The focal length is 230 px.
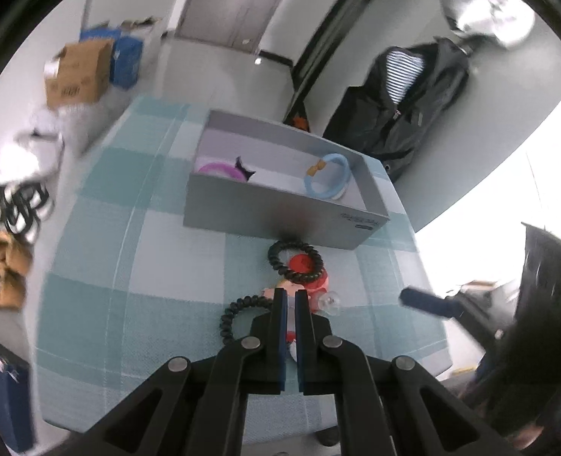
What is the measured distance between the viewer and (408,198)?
0.491 meters

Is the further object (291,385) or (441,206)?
(441,206)

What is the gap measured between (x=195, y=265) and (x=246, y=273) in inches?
1.66

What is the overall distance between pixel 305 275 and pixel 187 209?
107 mm

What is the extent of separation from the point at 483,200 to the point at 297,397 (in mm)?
459

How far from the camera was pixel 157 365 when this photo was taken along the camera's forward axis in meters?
0.120

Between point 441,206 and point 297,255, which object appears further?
point 441,206

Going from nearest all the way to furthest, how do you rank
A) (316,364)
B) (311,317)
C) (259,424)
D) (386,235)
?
(316,364) < (311,317) < (259,424) < (386,235)

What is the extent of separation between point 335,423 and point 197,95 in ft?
4.461

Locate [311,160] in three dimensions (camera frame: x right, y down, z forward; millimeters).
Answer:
(35, -79, 262)

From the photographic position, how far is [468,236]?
15.04 inches

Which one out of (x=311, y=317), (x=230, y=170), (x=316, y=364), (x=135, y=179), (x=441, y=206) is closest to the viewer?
(x=316, y=364)

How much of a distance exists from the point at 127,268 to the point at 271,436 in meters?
0.163

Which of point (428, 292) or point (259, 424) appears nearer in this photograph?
point (259, 424)

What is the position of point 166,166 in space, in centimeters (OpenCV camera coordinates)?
(-11.7, -6.3, 21.2)

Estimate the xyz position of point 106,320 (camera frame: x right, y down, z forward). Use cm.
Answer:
(-12.2, 6.2, 11.9)

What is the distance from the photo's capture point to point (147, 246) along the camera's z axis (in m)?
0.163

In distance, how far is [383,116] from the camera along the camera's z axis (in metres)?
0.417

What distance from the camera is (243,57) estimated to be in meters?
1.682

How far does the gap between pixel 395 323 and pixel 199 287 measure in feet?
0.666

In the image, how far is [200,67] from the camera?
1.271 meters

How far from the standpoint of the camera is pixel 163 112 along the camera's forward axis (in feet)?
0.842

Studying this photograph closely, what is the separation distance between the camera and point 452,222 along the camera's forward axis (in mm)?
391
